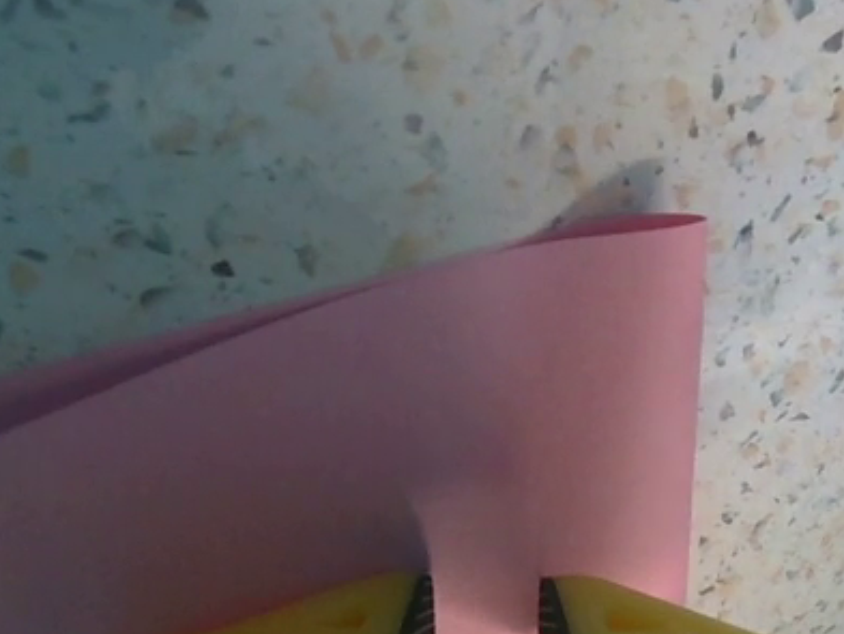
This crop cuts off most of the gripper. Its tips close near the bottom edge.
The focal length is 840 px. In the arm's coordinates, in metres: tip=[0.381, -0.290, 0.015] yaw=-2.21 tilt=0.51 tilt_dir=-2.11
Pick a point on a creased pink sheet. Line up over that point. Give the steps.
Creased pink sheet: at (477, 418)
Where the gripper would land: (482, 606)
Gap right in the picture ~ 0.000 m
Gap up in the picture ~ 0.026 m
Picture right, in the arm's axes = (cos(yaw), sin(yaw)) = (cos(-2.21), sin(-2.21)) = (-0.597, -0.803)
Picture up, in the arm's axes = (-sin(yaw), cos(yaw)) = (0.803, -0.597)
Move = gap right * picture right + gap up * picture up = 0.000 * (-0.597, -0.803) + 0.026 * (0.803, -0.597) = (0.021, -0.016) m
Goal = tip + move = (0.381, -0.290) + (0.021, -0.016) = (0.402, -0.306) m
Distance to move = sqrt(0.021**2 + (-0.016)**2) = 0.026 m
Lined up before moving (within 0.02 m)? 0.026 >= 0.02, so no
